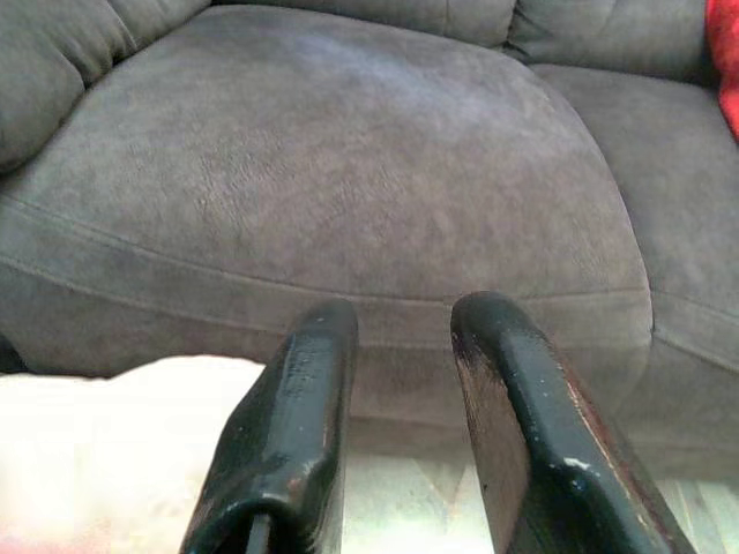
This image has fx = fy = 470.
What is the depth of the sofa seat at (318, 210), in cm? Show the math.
Actual size ≈ 46.8 cm
Edge pixels: (16, 170), (639, 254)
Size in the image = √((639 − 16)² + (254 − 170)²) = 629 px
Depth = focal length × actual size / size in the image = 470 × 46.8 / 629 = 35.0 cm
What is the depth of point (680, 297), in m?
0.38
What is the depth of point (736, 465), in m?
0.51
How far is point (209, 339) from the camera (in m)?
0.34
